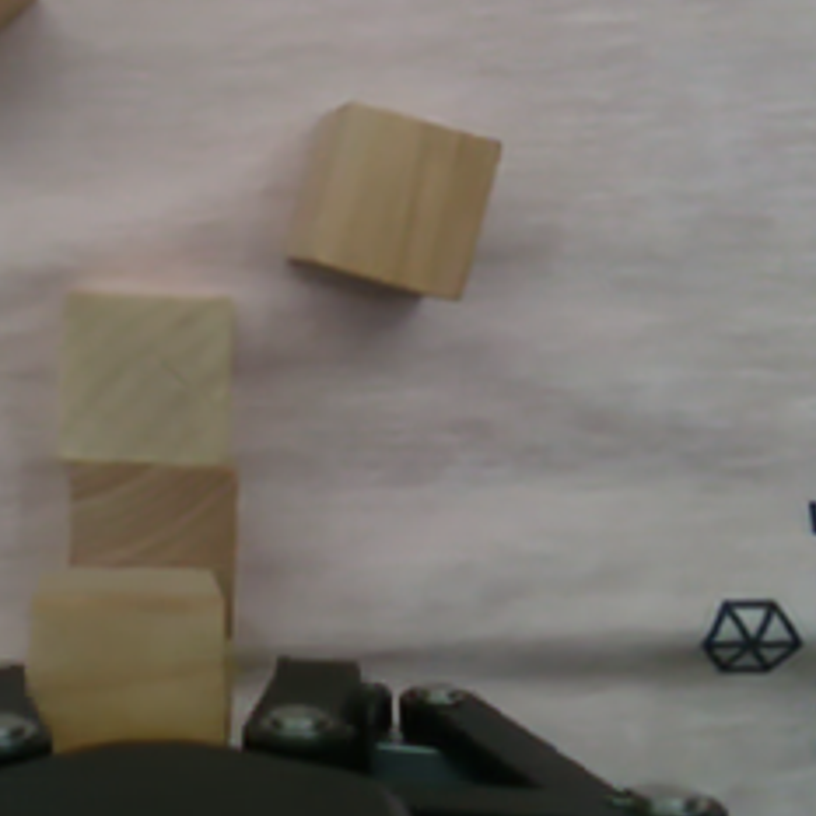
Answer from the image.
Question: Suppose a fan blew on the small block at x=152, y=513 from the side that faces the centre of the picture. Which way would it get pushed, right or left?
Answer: left

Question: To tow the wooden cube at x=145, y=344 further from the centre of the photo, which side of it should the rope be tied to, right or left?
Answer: left

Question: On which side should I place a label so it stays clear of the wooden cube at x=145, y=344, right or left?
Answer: right

